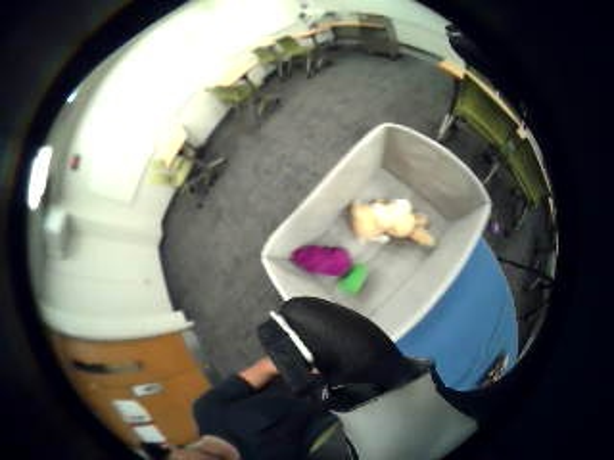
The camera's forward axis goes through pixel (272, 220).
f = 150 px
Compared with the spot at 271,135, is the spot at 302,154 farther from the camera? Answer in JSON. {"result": false}
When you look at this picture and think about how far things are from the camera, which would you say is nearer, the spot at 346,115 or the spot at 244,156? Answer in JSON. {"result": "spot at 346,115"}
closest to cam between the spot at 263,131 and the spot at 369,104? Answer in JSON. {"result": "spot at 369,104"}
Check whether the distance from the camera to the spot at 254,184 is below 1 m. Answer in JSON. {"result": false}
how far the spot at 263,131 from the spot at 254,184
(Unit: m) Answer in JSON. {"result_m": 0.81}
